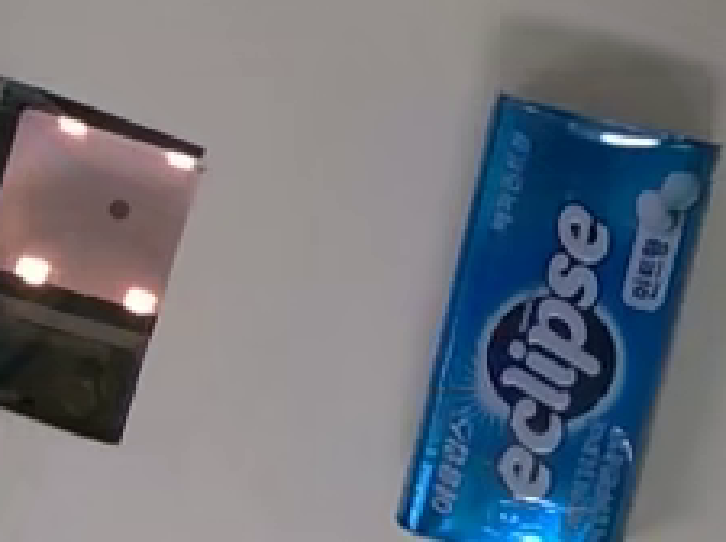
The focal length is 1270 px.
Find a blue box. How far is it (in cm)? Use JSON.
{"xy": [563, 340], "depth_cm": 20.8}
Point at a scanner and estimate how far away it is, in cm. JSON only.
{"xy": [88, 224], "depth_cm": 23.4}
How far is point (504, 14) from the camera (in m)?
0.228
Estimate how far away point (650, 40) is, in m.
0.227
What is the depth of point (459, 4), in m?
0.229
